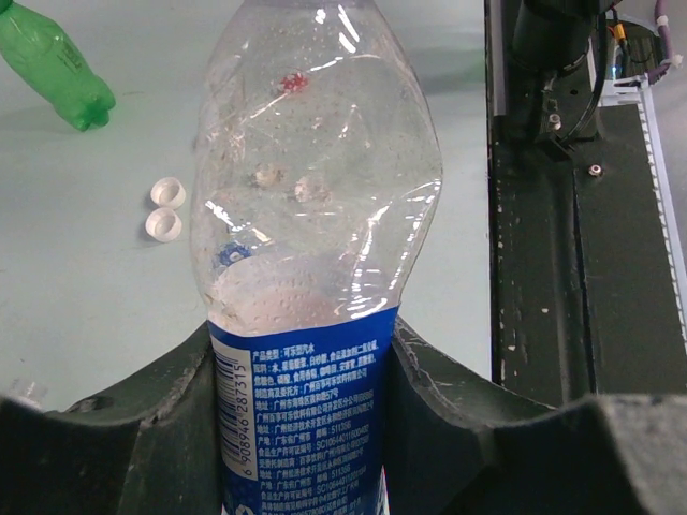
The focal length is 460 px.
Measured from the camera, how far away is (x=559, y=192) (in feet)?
1.273

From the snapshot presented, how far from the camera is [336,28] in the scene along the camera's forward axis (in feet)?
0.322

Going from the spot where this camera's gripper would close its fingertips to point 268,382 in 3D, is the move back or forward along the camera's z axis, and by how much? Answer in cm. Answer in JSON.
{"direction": "back", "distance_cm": 5.5}

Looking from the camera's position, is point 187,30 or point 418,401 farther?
point 187,30

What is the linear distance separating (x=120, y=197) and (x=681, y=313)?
49.2 centimetres

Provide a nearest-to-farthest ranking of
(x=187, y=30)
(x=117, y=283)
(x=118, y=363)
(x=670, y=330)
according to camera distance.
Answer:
(x=670, y=330)
(x=118, y=363)
(x=117, y=283)
(x=187, y=30)

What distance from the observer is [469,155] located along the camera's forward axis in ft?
1.380

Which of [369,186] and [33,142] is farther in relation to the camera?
[33,142]

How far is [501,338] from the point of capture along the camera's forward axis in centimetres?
34.9

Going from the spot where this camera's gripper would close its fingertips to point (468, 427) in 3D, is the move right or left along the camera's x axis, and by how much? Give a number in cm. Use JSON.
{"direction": "right", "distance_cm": 2.7}

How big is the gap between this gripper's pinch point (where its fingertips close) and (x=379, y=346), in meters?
0.049

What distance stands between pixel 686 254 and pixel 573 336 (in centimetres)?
10.8

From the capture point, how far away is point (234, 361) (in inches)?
3.68

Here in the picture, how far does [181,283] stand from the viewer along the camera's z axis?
407 millimetres

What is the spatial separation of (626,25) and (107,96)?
1.754ft

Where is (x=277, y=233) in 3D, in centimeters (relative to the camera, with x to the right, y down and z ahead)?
(-1.4, -0.5, 9.5)

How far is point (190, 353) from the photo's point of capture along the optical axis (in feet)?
0.325

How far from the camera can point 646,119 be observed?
0.406 metres

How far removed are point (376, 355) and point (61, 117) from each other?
526 mm

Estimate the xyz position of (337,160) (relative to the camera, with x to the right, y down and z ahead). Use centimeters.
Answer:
(-0.1, -2.1, 10.0)

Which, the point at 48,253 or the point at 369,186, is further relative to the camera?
the point at 48,253

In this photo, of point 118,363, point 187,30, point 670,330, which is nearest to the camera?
point 670,330

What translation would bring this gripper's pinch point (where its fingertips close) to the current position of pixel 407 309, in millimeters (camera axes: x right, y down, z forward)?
(61, 23, 221)

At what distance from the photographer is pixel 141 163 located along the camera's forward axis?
1.553 feet

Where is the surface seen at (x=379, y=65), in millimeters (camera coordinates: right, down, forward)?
(8, -42, 103)

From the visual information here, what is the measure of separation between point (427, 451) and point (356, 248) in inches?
1.68

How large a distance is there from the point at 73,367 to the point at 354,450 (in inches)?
14.69
